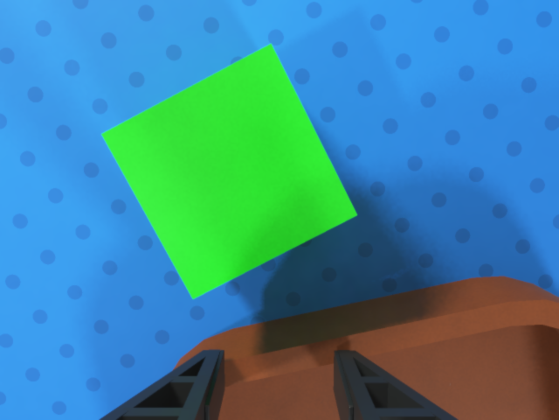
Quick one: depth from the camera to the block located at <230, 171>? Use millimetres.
126 millimetres.
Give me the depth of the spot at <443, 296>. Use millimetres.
166 millimetres.
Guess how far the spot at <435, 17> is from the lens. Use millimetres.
167 millimetres.
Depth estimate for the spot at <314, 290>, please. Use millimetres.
177 millimetres.
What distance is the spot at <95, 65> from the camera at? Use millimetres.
167 millimetres.
